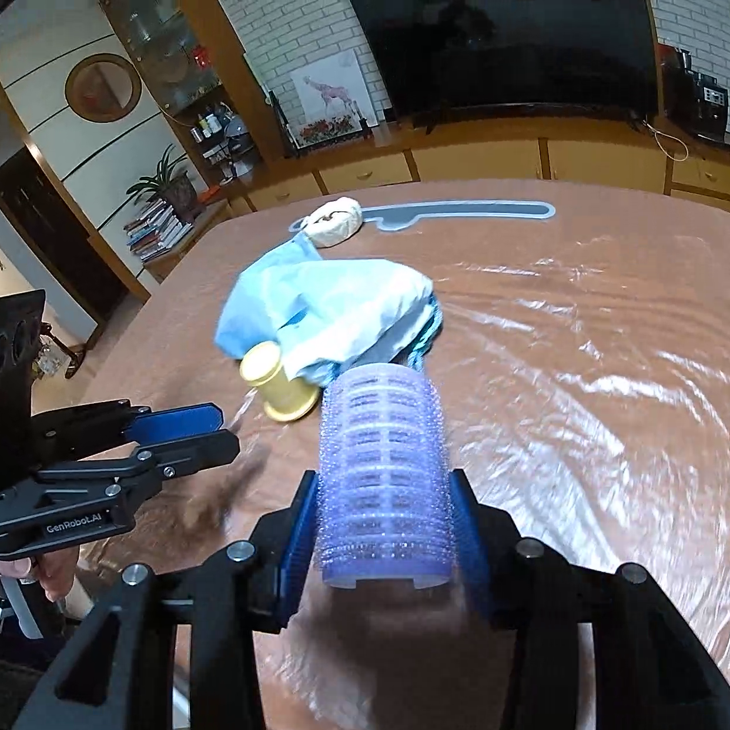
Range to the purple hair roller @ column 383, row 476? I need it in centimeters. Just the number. 9.9
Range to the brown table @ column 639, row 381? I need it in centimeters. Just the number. 15.3
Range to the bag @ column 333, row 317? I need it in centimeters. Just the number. 17.2
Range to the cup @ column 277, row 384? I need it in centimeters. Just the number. 17.8
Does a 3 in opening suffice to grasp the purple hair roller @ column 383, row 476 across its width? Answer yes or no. yes
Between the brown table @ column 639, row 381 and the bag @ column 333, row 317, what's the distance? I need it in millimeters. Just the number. 160
